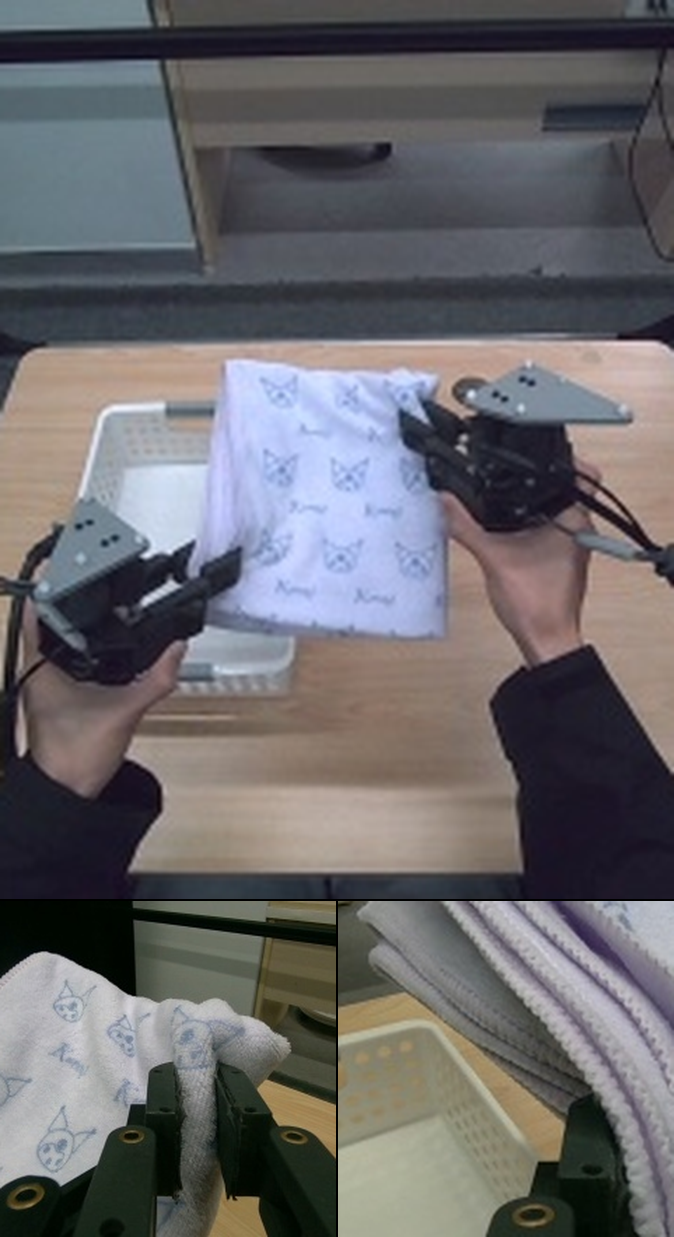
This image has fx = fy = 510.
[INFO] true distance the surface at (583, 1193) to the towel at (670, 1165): 2.0cm.
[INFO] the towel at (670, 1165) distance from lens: 8.3cm.
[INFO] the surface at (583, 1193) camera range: 7.3cm.
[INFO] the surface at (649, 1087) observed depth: 8.8cm.
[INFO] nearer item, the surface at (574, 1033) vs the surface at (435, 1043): The surface at (574, 1033).
